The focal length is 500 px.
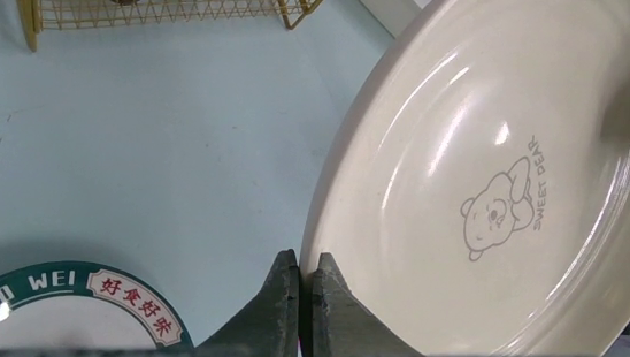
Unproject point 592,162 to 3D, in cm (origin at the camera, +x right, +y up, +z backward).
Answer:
(11.7, 0.6, -20.8)

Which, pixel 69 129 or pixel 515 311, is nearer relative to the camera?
pixel 515 311

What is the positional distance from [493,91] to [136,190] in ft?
1.124

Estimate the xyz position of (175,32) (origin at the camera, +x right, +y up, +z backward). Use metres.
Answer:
(-0.135, 0.140, -0.482)

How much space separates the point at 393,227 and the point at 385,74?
63mm

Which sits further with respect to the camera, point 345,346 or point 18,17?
point 18,17

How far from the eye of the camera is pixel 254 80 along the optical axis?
509 millimetres

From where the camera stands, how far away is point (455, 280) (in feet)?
0.621

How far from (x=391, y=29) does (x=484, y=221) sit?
1.490ft

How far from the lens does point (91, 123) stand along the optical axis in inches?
16.77

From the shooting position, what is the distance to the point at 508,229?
195mm

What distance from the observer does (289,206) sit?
49.3cm

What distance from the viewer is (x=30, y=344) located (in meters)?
0.362

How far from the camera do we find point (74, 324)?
0.377 metres

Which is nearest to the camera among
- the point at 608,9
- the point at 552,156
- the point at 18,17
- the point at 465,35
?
the point at 465,35

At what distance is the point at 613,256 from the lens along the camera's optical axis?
0.226 metres

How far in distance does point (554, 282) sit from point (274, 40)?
15.58 inches

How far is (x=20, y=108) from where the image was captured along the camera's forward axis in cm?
40.4

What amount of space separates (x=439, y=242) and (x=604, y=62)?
91 mm

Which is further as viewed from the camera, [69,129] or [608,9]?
[69,129]

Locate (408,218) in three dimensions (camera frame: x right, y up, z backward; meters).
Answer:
(0.031, -0.013, -0.165)

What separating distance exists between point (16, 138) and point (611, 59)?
410 millimetres

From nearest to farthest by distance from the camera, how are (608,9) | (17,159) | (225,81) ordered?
1. (608,9)
2. (17,159)
3. (225,81)
